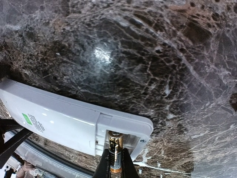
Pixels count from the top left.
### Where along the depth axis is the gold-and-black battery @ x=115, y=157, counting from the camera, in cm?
That's 8 cm.

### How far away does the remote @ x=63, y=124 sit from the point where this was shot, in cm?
Approximately 8 cm.

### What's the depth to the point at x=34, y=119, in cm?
Around 9 cm.

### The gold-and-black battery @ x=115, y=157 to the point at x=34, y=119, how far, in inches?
I get 3 in.

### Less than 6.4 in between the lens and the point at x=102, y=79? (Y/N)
Y.

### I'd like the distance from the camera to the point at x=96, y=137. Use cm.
Depth: 8 cm.

